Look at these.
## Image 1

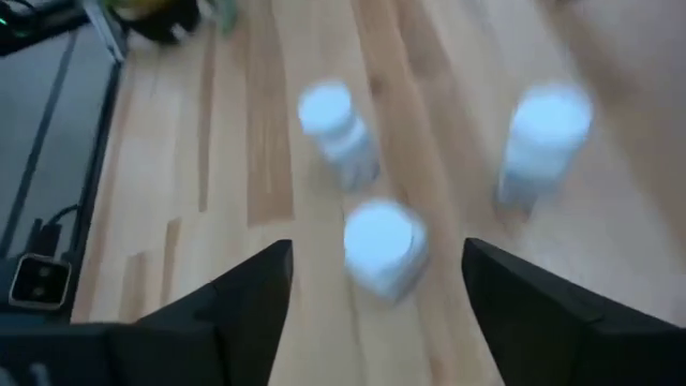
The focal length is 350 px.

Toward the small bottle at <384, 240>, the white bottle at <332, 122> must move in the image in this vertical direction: down.
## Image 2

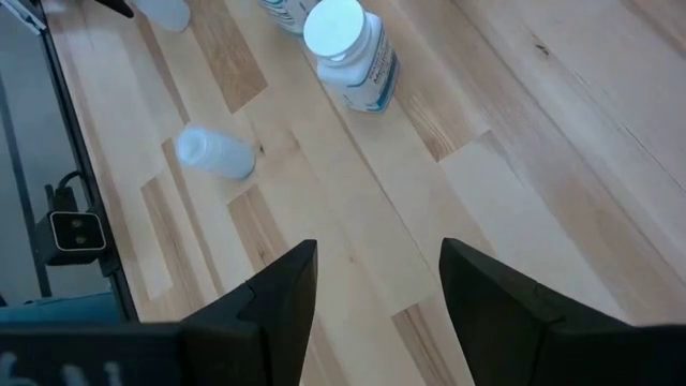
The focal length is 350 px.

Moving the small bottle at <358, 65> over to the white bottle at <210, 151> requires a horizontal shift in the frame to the left.
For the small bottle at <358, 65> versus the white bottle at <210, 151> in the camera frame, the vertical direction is up.
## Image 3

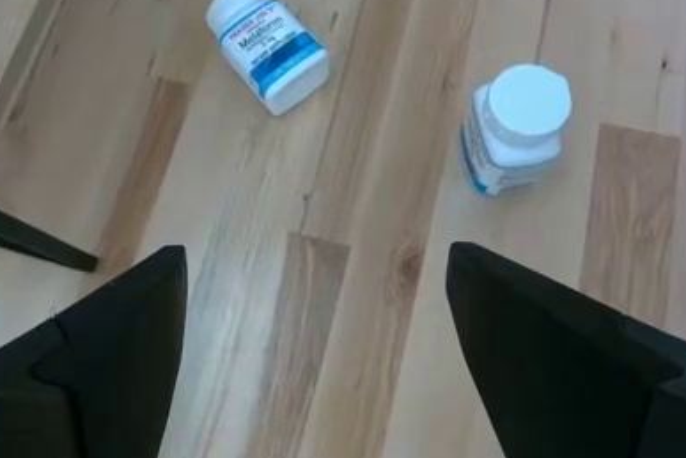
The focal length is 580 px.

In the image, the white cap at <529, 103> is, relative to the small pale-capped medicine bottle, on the right.
